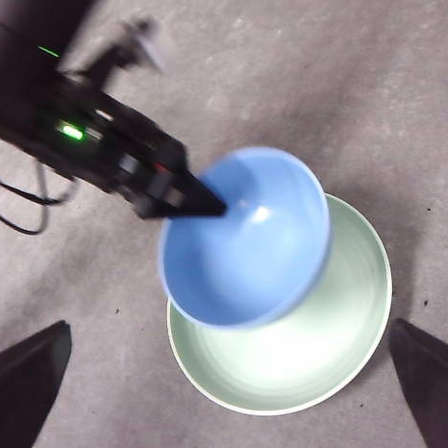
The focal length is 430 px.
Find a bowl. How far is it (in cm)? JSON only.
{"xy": [246, 236], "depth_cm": 35.8}
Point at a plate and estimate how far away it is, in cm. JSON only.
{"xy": [299, 357], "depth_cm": 35.1}
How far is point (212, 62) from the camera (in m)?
0.599
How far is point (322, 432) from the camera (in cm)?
32.2
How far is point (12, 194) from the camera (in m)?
0.658
